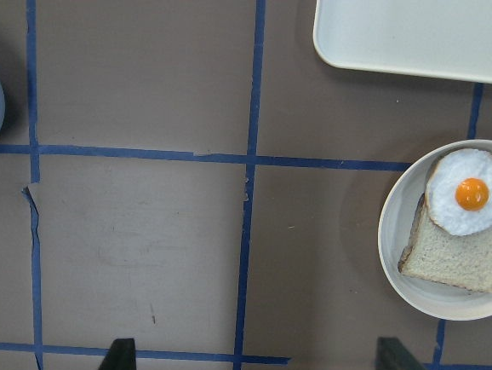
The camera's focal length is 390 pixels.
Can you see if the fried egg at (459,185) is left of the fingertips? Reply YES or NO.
NO
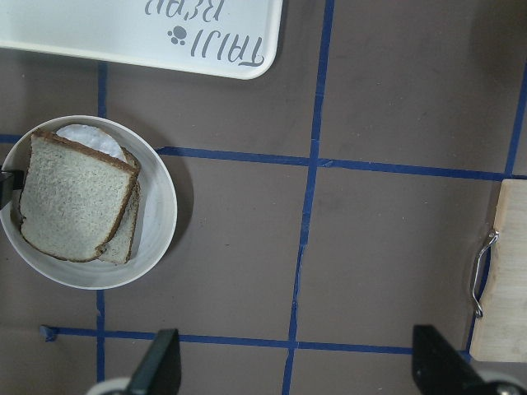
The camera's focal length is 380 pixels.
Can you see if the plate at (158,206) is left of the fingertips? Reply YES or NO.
YES
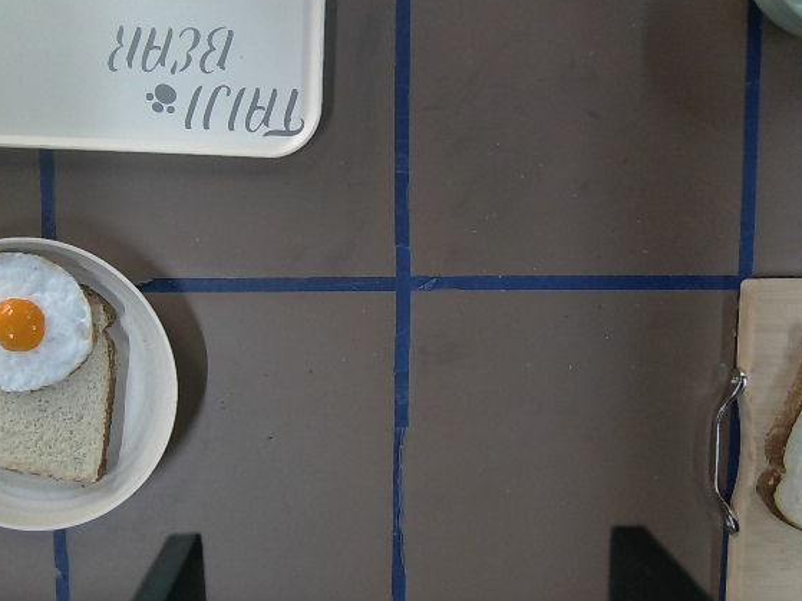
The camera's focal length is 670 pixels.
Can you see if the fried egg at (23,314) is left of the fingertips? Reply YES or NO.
YES
